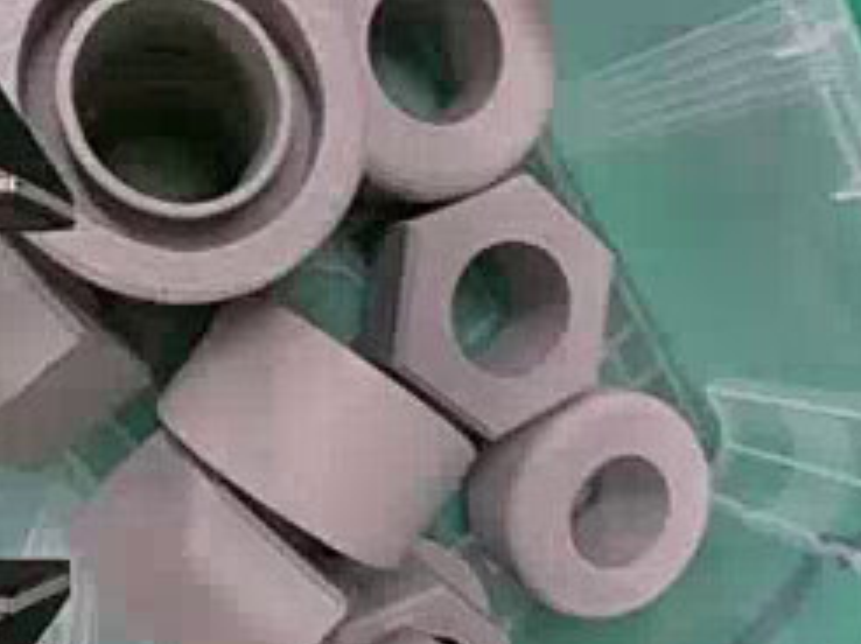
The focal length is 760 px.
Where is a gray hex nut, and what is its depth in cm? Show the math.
Position in the image: (512, 229)
Edge pixels: (410, 222), (578, 391)
Size in the image = √((578 - 410)² + (391 - 222)²) = 238 px
True size ≈ 9.3 cm
Depth = focal length × true size / size in the image = 760 × 9.3 / 238 = 29.7 cm
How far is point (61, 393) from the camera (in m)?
0.21
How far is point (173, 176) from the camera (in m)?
0.28
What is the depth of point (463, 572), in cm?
33.5
